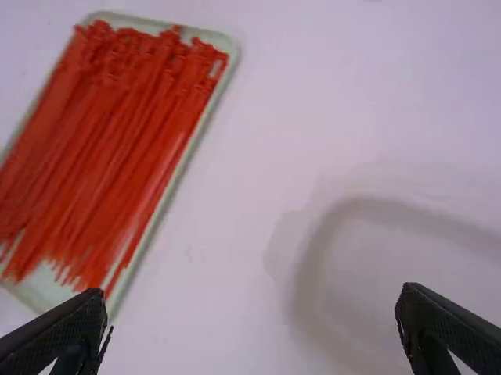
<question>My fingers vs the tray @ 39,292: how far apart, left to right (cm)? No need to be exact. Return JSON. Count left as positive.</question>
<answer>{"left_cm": 24}</answer>
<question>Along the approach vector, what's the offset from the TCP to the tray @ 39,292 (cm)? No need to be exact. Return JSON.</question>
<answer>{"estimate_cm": 18}</answer>
